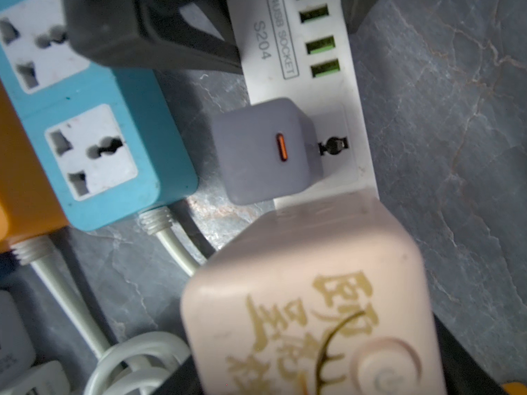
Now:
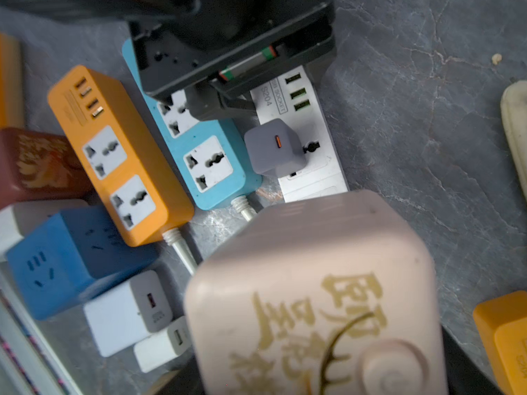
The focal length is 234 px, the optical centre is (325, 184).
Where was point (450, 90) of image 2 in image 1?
[496, 107]
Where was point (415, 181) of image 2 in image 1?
[419, 228]
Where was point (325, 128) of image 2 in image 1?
moved
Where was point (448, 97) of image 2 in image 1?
[490, 117]
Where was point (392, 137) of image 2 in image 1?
[400, 158]
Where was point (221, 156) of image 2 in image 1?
[118, 144]
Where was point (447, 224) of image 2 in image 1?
[448, 291]
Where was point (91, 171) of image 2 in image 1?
out of view
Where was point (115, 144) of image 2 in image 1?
out of view
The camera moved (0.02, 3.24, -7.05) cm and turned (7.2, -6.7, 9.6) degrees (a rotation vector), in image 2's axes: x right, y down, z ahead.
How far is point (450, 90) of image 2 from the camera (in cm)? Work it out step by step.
Match in image 1: (496, 107)
Lens distortion: small, but non-square pixels can throw off triangulation
Depth by eye ≈ 19.7 cm
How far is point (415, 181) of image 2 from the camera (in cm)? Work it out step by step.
Match in image 1: (419, 228)
Lens distortion: small
With the camera's turn undone = (419, 228) rotated by (-7.2, 6.7, -9.6) degrees = (465, 242)
Disparity in y = 242 - 181 = 61 px
Pixels from centre = 242 - 184 = 58 px
Depth = (focal length * move down - pixels from centre * move ahead) / disparity = (234 * 3.24 - 58 * (-7.05)) / 61 = (758.16 - (-408.9)) / 61 = 1167.06 / 61 = 19.1 cm
